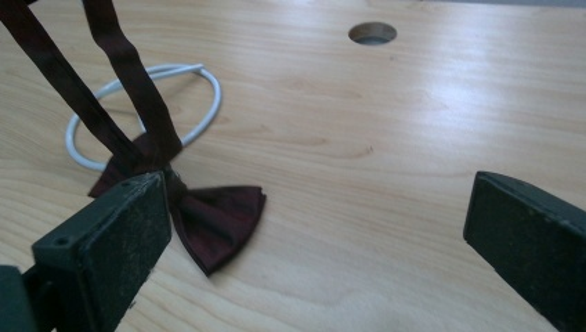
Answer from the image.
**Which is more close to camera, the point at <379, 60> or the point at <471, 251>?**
The point at <471, 251>, by the look of it.

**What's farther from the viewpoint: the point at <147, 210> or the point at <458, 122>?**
That would be the point at <458, 122>.

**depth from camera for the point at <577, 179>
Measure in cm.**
Maybe 18.0 cm.

